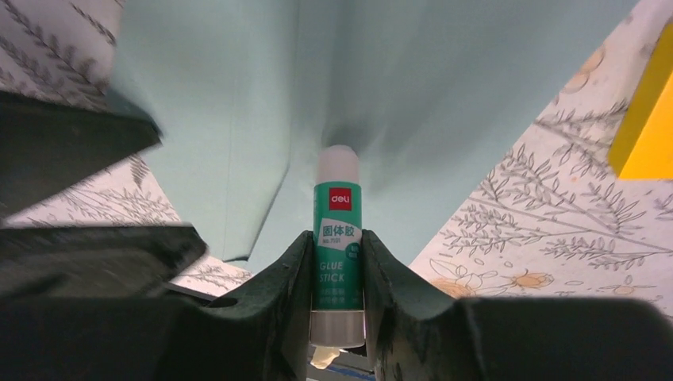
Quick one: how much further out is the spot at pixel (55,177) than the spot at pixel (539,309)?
11.4 cm.
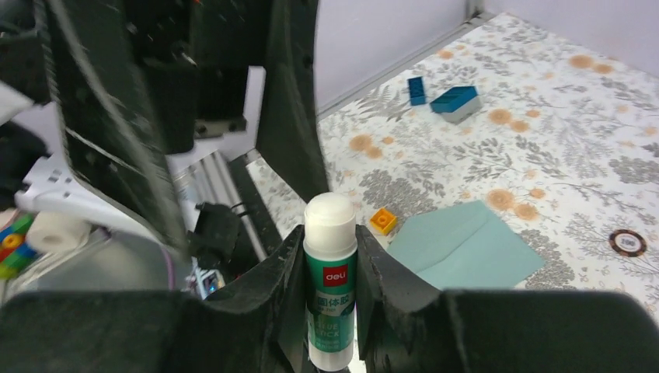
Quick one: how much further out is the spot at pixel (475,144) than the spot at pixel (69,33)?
49.1 cm.
